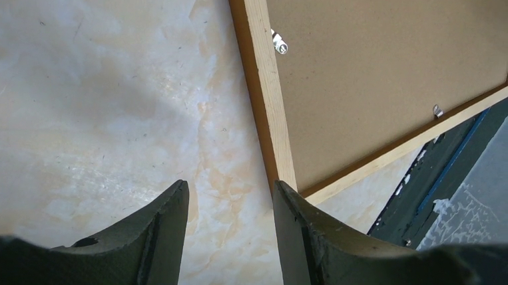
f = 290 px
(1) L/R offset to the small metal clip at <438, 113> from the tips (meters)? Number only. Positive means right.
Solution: 0.220
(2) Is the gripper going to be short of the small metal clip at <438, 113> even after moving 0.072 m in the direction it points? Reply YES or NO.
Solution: YES
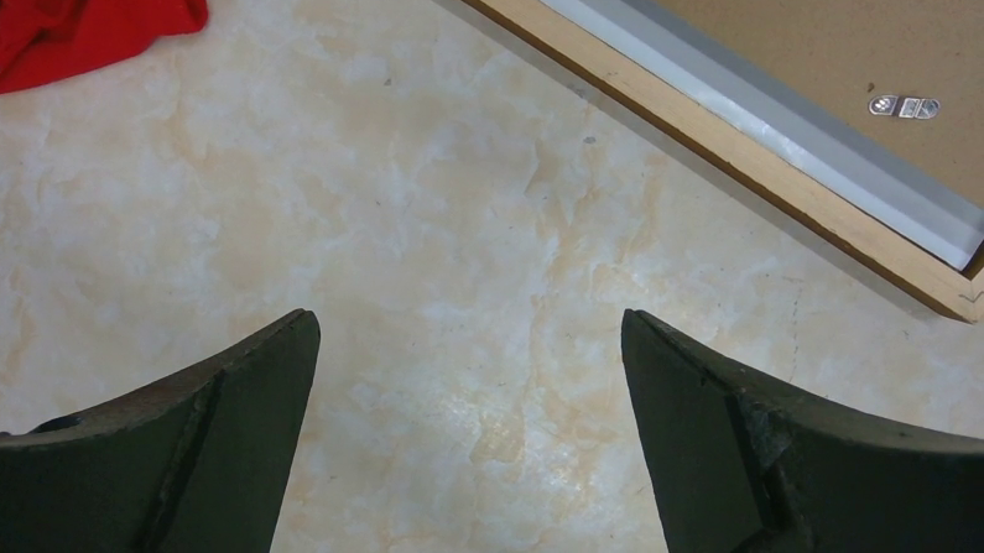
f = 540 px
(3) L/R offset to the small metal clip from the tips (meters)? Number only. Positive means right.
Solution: 0.205
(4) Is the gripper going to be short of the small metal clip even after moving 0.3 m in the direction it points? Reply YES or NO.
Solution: NO
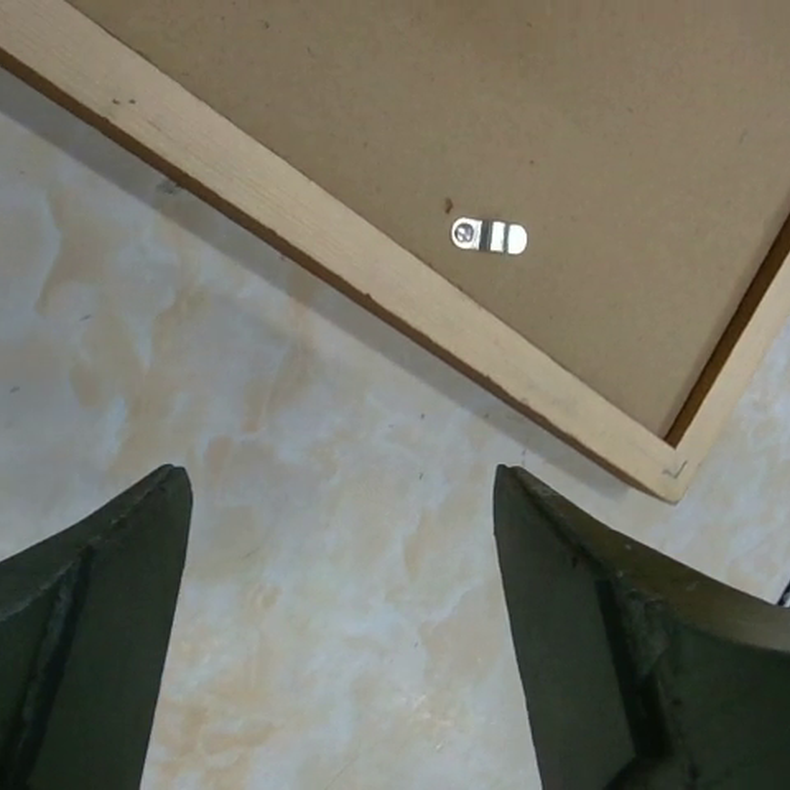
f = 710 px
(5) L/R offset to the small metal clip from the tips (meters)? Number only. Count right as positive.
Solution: 0.035
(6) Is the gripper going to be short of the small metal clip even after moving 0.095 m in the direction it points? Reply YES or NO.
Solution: NO
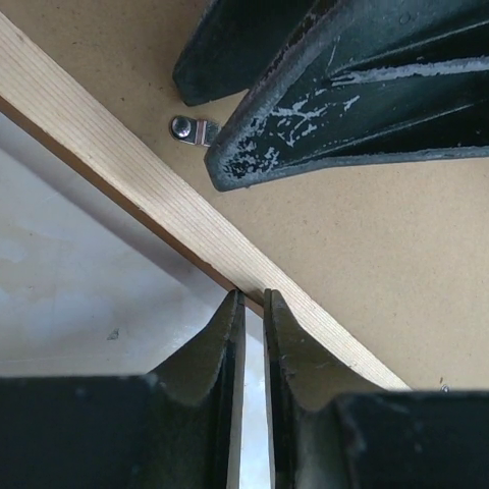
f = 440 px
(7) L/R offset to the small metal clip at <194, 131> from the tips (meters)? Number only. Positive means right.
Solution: -0.018
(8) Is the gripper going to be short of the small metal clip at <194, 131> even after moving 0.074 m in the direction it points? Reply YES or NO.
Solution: NO
